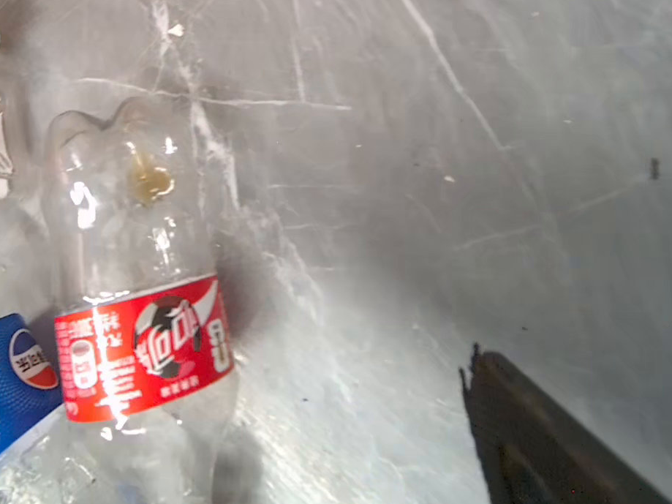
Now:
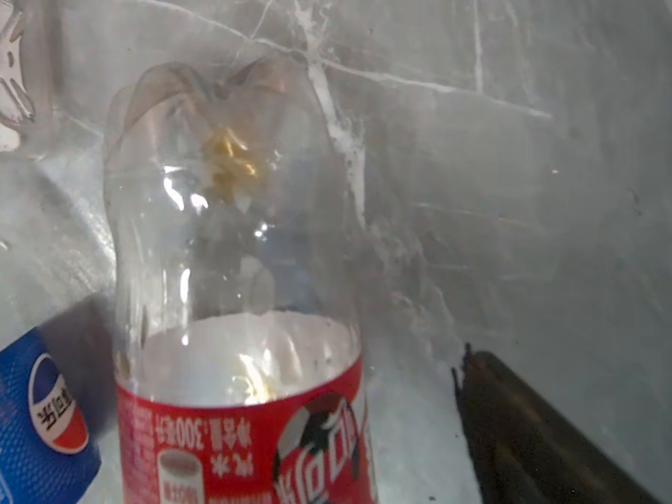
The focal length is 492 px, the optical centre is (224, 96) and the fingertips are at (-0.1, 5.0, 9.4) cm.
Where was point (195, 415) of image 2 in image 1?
[87, 315]
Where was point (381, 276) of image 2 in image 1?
[253, 242]
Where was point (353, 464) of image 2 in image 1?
[195, 342]
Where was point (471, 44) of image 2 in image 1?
[293, 69]
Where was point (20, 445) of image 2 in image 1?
[3, 379]
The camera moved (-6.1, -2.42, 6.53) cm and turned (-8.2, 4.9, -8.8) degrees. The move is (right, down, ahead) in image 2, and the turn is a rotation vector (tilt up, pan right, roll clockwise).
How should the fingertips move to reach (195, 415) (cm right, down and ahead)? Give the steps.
Match in image 1: (87, 315)
Lens distortion: small
Corrected for the turn = (87, 315) rotated by (8.2, -4.9, 8.8) degrees = (22, 215)
Shift in y = 215 - 415 = -200 px
Pixels from centre = 215 - 96 = 119 px
Depth = (focal length * move down - pixels from centre * move ahead) / shift = (492 * (-2.42) - 119 * 6.53) / (-200) = (-1190.64 - 777.07) / (-200) = -1967.71 / (-200) = 9.8 cm
Right of the camera ≈ -0.6 cm
Down from the camera ≈ 6.0 cm
From the fingertips = (right, down, depth) - fingertips = (-0.6, 6.0, 9.8) - (-0.1, 5.0, 9.4) = (-0.5, 1.0, 0.4) cm
Between the fingers? maybe
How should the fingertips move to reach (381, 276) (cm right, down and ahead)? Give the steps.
Match in image 1: (253, 242)
Lens distortion: small
Corrected for the turn = (253, 242) rotated by (8.2, -4.9, 8.8) degrees = (194, 168)
Shift in x = 194 - 381 = -187 px
Pixels from centre = 194 - 224 = -30 px
Depth = (focal length * move right - pixels from centre * move ahead) / shift = (492 * (-6.1) - (-30) * 6.53) / (-187) = (-3001.2 - (-195.9)) / (-187) = -2805.3 / (-187) = 15.0 cm
Right of the camera ≈ 4.8 cm
Down from the camera ≈ 5.1 cm
From the fingertips = (right, down, depth) - fingertips = (4.8, 5.1, 15.0) - (-0.1, 5.0, 9.4) = (4.9, 0.1, 5.6) cm
Between the fingers? no
